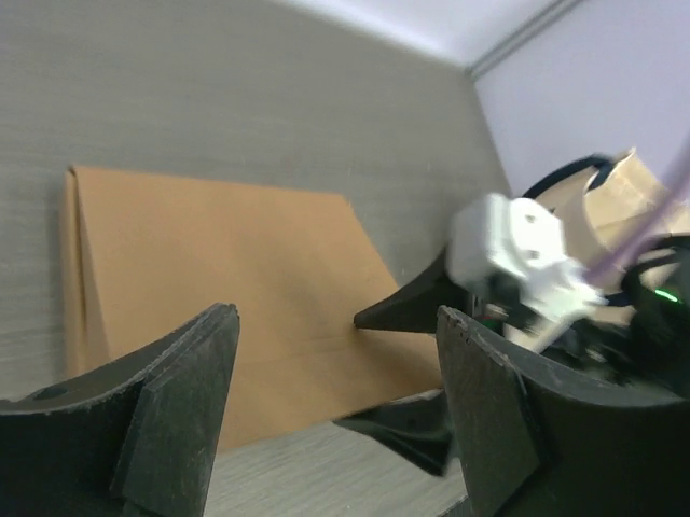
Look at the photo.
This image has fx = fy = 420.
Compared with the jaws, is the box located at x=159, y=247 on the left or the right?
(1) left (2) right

(1) left

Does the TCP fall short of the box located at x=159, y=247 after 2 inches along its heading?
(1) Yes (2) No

(1) Yes

